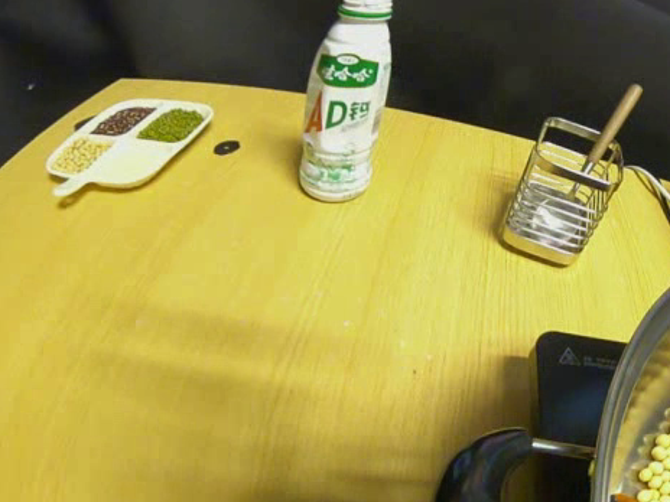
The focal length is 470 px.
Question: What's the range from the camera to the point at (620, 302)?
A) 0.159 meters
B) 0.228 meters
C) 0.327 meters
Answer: C

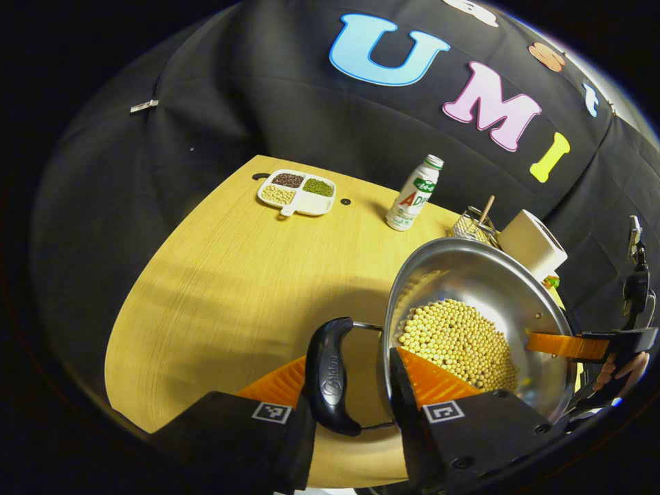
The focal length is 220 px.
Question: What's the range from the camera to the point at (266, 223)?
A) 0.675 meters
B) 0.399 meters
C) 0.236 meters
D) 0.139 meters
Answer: B

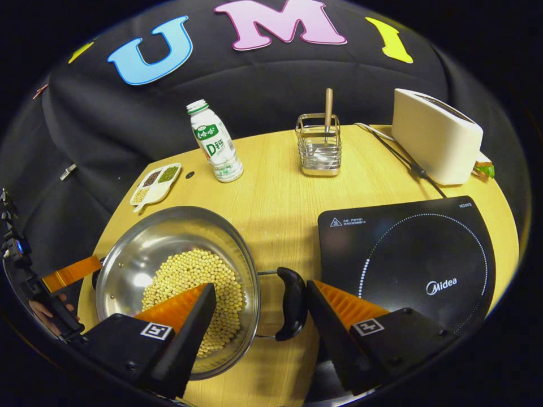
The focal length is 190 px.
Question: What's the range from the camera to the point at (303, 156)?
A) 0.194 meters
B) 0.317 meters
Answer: B

